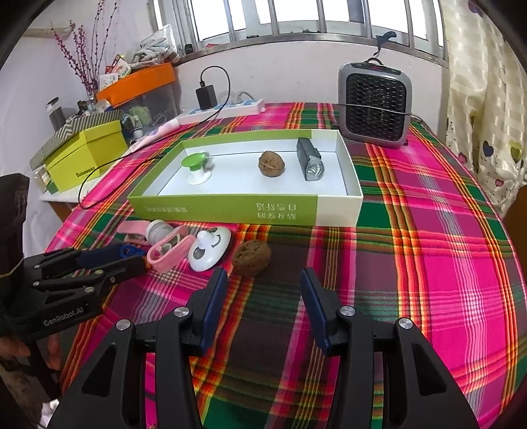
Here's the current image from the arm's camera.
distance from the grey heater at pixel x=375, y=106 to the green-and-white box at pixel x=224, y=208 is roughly 0.25 m
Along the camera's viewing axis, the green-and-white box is 0.18 m out.
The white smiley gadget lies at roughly 0.15 m from the camera.
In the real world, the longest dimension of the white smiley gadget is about 0.04 m.
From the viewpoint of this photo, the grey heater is 0.22 m away.
